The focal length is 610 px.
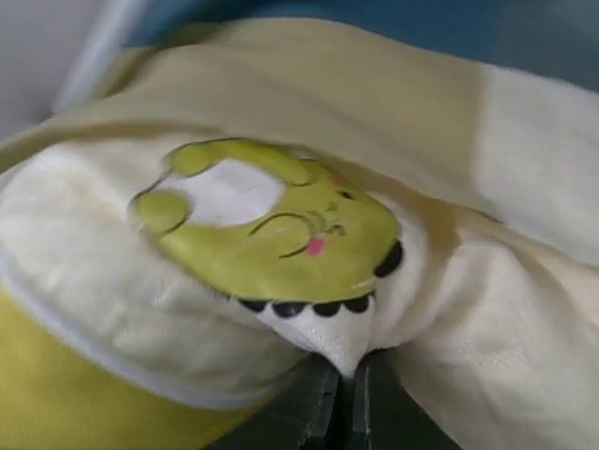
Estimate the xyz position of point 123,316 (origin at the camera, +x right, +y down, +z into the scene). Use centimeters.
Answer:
(-3.4, 1.8, 12.4)

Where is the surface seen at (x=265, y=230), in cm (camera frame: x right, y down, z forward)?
(-0.7, 0.1, 12.5)

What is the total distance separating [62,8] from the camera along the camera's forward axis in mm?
638

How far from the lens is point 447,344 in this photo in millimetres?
141

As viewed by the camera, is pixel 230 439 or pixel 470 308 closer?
pixel 230 439

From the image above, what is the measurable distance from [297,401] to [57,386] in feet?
0.179

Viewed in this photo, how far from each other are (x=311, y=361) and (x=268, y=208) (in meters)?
0.033

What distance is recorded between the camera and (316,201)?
0.130m

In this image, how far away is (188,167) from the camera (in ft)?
0.454

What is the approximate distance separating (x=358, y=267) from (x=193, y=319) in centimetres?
3.5

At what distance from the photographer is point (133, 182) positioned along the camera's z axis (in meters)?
0.136

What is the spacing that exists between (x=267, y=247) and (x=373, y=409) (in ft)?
0.139

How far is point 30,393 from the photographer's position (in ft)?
0.409

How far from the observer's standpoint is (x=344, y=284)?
11.7 cm

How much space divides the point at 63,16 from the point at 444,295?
0.610 meters

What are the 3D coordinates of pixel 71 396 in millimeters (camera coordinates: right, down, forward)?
(-45, 34, 124)

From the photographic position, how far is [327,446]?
0.078 metres

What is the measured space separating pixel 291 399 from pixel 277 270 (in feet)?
0.094

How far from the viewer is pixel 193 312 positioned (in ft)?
0.408
